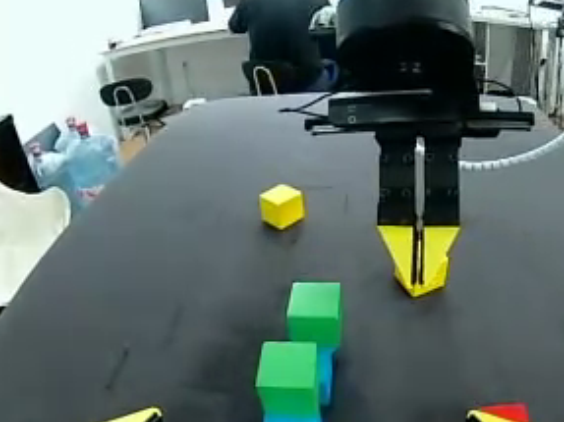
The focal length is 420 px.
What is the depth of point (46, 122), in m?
2.003
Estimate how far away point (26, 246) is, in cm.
112.9
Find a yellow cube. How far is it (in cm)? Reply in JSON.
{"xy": [282, 203], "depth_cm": 39.4}
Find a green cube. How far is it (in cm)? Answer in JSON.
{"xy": [285, 383], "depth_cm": 20.6}
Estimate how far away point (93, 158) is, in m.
1.772
